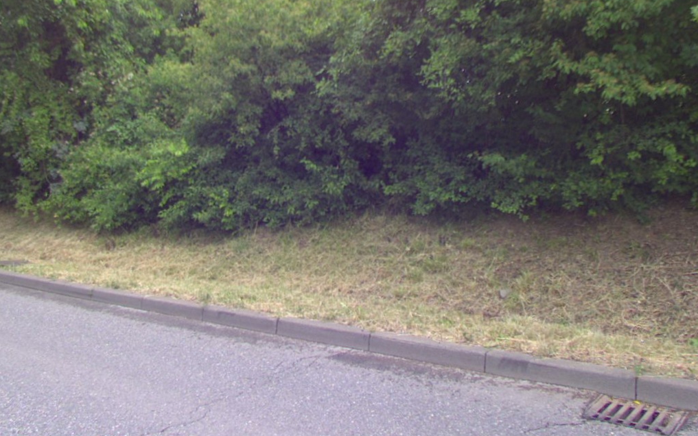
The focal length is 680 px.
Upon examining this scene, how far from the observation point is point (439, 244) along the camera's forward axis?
26.4 feet

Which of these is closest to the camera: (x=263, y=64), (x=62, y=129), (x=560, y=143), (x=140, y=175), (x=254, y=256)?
(x=560, y=143)

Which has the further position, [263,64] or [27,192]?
[27,192]

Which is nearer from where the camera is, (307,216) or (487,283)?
(487,283)

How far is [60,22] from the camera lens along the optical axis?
12.4 m

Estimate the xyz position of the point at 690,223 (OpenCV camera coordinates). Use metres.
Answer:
(3.27, 0.03, 7.13)

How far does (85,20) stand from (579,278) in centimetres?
979

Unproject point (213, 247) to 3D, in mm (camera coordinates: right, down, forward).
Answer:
(-1973, 418, 9834)

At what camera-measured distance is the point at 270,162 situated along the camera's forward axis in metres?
9.86

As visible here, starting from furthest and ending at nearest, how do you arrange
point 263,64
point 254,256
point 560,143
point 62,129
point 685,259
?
point 62,129 → point 254,256 → point 263,64 → point 560,143 → point 685,259

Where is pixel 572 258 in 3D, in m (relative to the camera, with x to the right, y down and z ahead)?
(2.19, 0.37, 7.22)

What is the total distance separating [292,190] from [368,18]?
2.45m

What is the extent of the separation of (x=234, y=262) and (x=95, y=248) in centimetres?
342

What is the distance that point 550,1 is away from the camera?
7.03 meters

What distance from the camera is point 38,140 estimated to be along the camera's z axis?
1220 centimetres

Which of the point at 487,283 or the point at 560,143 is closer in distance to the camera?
the point at 487,283

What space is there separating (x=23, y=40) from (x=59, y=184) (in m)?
2.99

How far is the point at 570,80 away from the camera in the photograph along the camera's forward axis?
8114 millimetres

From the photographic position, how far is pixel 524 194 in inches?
297

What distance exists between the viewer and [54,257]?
11.5 m

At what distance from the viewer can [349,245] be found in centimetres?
866

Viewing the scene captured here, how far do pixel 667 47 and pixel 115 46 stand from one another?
1076 centimetres

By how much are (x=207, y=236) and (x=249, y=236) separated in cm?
94
